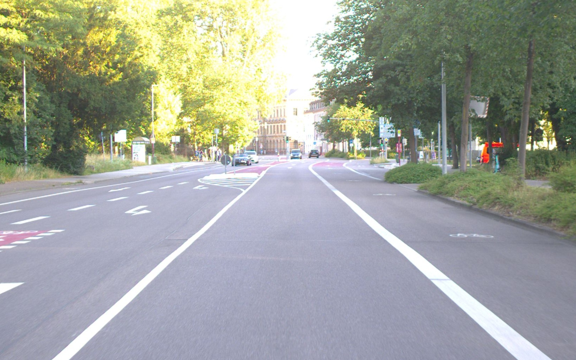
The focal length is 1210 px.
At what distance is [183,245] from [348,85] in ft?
133

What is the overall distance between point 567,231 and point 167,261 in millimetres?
8795

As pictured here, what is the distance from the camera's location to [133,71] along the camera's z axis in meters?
72.7

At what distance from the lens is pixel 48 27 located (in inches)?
2476

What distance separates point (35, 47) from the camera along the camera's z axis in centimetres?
7074

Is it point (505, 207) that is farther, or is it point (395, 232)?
point (505, 207)

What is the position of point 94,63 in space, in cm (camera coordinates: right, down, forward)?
(-1162, -692, 7242)

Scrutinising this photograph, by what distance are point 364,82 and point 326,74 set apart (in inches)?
101

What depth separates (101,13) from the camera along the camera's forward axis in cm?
7384

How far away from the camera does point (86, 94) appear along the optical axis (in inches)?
2832

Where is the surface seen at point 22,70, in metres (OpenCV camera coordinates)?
(-14.52, -5.97, 66.08)

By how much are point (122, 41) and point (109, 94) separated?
4.01 m

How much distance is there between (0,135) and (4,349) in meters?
56.8

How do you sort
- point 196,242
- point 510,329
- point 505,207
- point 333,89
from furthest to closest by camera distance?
point 333,89 > point 505,207 > point 196,242 > point 510,329

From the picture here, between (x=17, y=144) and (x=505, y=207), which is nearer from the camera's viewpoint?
(x=505, y=207)

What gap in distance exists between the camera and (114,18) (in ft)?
246

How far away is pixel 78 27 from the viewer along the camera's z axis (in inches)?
2496

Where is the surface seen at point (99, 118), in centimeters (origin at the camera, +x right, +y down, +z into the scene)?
(-1184, -384, 7581)

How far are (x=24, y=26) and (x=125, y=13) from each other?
12.4 meters

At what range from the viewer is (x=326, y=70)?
199 feet

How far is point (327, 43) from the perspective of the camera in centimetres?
6166

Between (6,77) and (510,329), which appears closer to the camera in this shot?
(510,329)

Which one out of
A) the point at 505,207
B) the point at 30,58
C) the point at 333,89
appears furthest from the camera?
the point at 30,58
